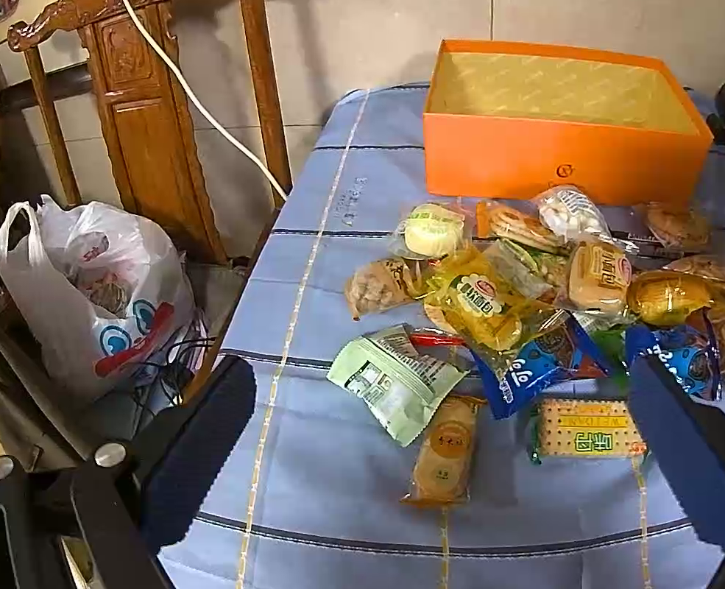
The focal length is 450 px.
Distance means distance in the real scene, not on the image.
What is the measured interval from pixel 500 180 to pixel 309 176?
24.7 cm

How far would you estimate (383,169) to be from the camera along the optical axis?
1.813ft

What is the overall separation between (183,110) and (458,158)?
45.9 centimetres

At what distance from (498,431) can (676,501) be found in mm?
158

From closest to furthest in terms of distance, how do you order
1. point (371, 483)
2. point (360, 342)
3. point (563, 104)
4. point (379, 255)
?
point (371, 483) < point (360, 342) < point (379, 255) < point (563, 104)

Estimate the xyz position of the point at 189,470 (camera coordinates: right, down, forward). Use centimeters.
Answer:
(-3.6, 3.6, 8.3)

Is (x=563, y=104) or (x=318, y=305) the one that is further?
(x=563, y=104)

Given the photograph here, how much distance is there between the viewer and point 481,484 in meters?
0.31

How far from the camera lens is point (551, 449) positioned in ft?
1.00

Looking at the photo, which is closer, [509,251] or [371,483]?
[371,483]

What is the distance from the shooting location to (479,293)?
13.28 inches

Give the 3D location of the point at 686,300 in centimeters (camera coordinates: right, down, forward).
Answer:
(27.2, 1.3, 31.3)

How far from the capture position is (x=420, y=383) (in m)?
0.34

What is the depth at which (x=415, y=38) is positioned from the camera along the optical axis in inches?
23.64

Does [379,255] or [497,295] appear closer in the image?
[497,295]

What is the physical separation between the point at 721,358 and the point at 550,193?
9.13 inches

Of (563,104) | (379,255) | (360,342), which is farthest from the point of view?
(563,104)

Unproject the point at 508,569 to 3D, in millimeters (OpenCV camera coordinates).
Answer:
(93, 200, 267)

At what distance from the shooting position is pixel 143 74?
606mm

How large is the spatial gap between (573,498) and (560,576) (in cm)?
6.3

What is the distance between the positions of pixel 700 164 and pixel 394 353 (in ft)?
1.25

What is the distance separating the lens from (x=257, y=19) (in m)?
0.50

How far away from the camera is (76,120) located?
0.91m
